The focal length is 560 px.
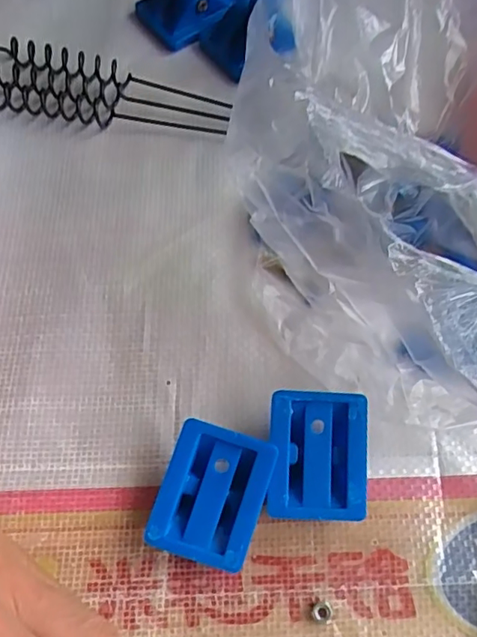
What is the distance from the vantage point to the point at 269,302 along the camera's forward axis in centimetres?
22.8

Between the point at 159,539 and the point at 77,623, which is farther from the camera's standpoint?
the point at 159,539

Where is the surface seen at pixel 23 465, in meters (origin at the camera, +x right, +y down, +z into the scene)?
(-0.079, 0.055, 0.206)

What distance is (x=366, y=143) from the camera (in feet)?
0.626

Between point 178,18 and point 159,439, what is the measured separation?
0.696 ft

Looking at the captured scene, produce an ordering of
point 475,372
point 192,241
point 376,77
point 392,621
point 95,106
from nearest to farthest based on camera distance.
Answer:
point 475,372, point 392,621, point 376,77, point 192,241, point 95,106

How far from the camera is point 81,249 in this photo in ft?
0.801

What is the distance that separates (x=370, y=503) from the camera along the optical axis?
19.9 cm

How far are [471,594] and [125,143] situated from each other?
238 millimetres

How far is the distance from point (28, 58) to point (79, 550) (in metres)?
0.229

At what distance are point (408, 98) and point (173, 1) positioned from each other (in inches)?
5.55

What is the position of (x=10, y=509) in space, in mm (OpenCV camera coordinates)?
(-81, 68, 199)

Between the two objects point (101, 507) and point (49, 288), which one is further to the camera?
point (49, 288)

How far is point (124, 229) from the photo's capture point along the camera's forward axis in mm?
249

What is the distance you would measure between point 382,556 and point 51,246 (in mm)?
182

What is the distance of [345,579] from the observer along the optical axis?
18.8 cm

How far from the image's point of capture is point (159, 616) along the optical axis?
18.4 centimetres

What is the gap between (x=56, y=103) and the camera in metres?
0.276

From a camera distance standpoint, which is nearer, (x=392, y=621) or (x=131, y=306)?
(x=392, y=621)

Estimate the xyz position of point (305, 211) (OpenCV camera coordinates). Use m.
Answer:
(0.023, -0.035, 0.191)

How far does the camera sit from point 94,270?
239 millimetres

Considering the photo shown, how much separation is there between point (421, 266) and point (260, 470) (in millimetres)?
86

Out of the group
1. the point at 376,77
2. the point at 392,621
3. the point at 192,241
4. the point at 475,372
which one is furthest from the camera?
the point at 192,241
